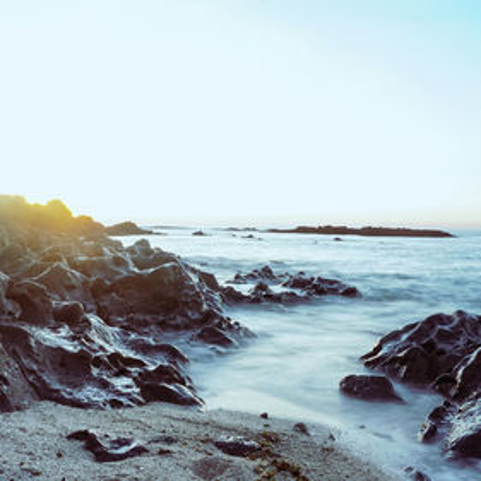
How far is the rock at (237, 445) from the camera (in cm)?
393.5
